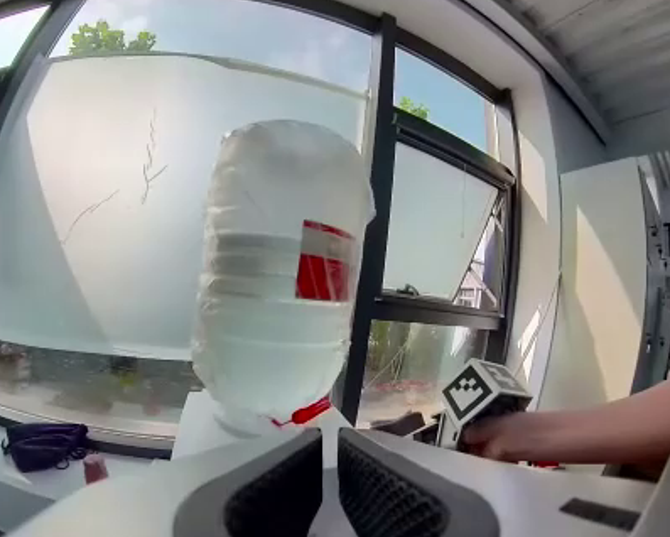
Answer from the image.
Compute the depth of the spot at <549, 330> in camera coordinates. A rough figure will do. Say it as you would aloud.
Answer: forty-one inches
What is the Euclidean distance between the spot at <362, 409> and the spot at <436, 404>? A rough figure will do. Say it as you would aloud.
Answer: nineteen inches
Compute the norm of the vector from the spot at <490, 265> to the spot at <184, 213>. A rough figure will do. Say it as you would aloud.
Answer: sixty-one inches
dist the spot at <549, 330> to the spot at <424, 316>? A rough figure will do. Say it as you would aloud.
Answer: twenty-seven inches
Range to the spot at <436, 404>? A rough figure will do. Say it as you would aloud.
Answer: forty-nine inches
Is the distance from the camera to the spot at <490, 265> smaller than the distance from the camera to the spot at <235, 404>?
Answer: no
